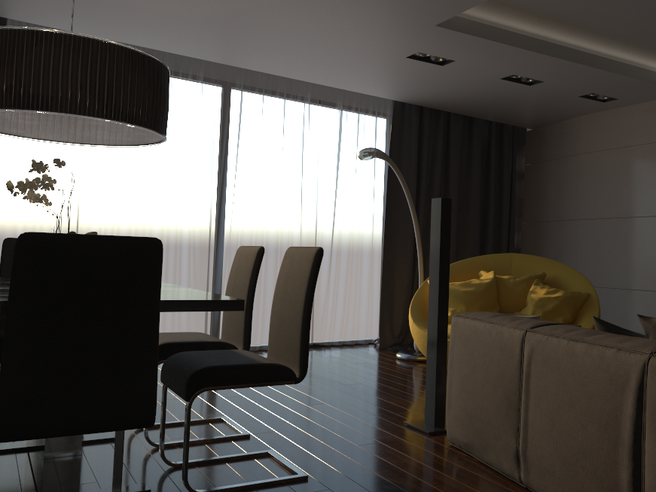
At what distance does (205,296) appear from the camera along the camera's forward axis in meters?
2.53

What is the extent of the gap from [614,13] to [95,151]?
4153 mm

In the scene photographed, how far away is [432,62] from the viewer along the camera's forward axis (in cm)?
524

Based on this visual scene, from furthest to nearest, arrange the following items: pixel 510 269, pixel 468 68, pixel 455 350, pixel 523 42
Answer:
pixel 510 269 → pixel 468 68 → pixel 523 42 → pixel 455 350

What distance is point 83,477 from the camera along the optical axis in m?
2.83

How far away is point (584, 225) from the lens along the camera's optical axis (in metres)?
6.65

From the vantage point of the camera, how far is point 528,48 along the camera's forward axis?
474 cm

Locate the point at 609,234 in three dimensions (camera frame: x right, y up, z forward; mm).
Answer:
(2803, 113, 6353)

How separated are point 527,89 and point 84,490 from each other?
15.8 ft

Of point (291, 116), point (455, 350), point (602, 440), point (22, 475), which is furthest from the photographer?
point (291, 116)

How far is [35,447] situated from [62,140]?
136 centimetres

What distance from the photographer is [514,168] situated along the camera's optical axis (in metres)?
7.59

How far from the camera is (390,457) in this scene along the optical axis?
10.2 feet

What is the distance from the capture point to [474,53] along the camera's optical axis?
490 centimetres

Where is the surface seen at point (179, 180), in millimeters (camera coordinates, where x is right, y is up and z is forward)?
(-1282, 578, 5938)

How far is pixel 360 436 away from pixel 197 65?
386 cm

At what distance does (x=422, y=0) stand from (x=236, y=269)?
196cm

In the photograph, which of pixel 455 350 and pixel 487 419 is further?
pixel 455 350

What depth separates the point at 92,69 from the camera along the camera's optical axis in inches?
101

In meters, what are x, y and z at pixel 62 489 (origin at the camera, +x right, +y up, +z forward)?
(-0.94, -0.87, 2.51)

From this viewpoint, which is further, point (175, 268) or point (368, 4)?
point (175, 268)

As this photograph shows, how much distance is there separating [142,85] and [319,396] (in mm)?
2440

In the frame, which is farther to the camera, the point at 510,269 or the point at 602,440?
the point at 510,269
